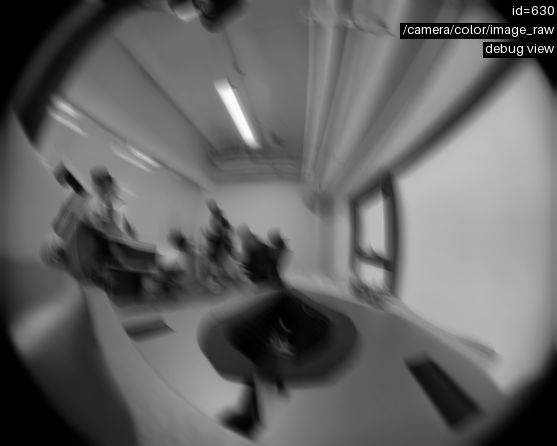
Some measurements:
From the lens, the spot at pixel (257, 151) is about 9.2 ft away.
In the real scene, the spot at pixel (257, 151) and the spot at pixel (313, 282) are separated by 9.6 ft, point to point.
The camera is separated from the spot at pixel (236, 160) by 9.2 ft.
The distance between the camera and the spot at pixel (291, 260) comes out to 9.5 ft.
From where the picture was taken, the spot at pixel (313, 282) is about 3.3 ft away.
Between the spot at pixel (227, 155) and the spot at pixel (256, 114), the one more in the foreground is the spot at pixel (256, 114).
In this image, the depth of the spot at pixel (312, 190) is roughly 8.2 ft.
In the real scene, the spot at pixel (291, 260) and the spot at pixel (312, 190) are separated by 5.3 ft, point to point.
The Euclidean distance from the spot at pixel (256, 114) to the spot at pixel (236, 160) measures 3.8 ft.
